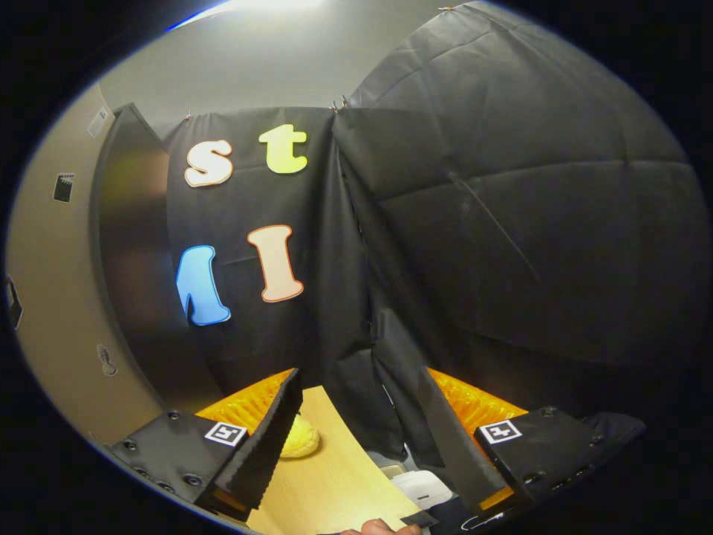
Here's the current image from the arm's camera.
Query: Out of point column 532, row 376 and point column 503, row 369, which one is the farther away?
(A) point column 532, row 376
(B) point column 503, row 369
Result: B
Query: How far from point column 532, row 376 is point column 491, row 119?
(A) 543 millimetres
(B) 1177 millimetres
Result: A
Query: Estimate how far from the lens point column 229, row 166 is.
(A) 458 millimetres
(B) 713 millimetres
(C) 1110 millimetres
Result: B
